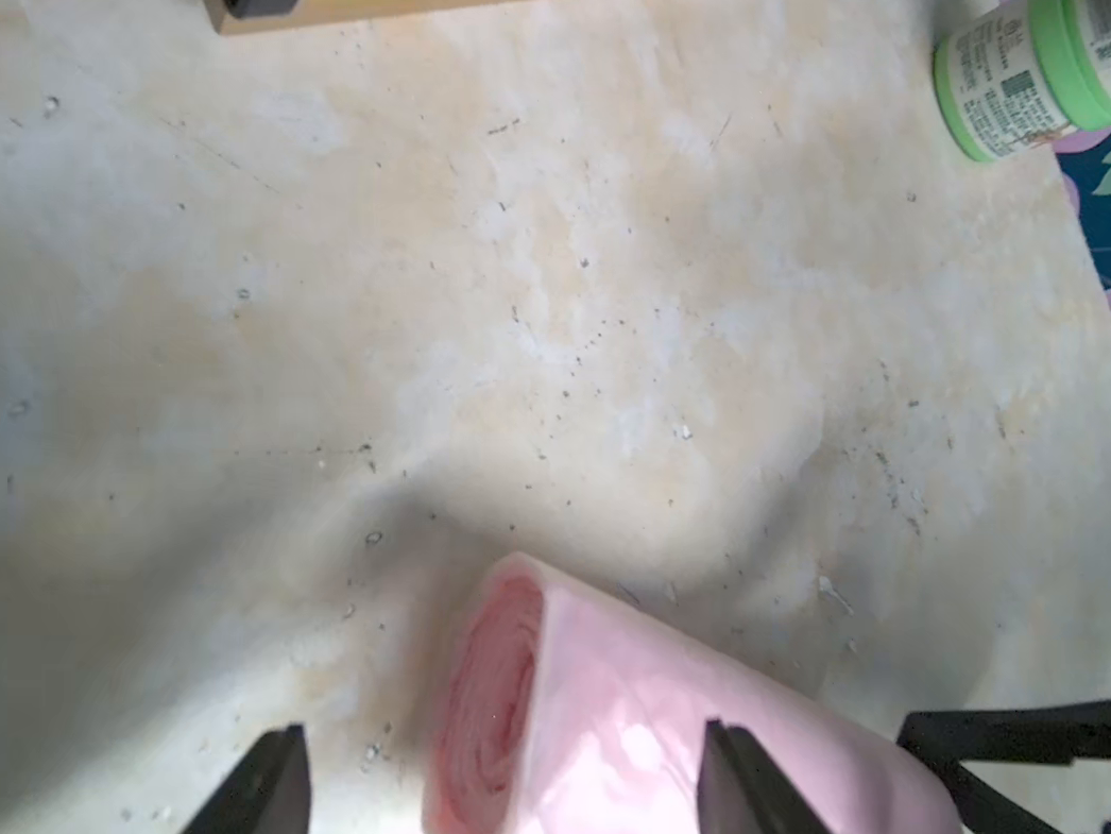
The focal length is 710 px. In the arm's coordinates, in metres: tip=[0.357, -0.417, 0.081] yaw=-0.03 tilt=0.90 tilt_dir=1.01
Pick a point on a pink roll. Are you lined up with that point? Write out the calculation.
Pink roll: pixel (583, 693)
Where the gripper would land if lowered straight down: (352, 698)
Offset right in the image ≈ 0.023 m
Offset up in the image ≈ 0.005 m
Image right, in the arm's axes = (cos(yaw), sin(yaw)) = (cos(-0.03), sin(-0.03)) = (1.000, -0.030)
Image up, in the arm's axes = (-sin(yaw), cos(yaw)) = (0.030, 1.000)
Move = offset right × image right + offset up × image up = 0.023 × (1.000, -0.030) + 0.005 × (0.030, 1.000) = (0.023, 0.004) m
Goal = tip + move = (0.357, -0.417) + (0.023, 0.004) = (0.380, -0.413) m
Length of the move = √(0.023² + 0.004²) = 0.023 m
Lined up (within 0.02 m)? 0.023 ≥ 0.02, so no
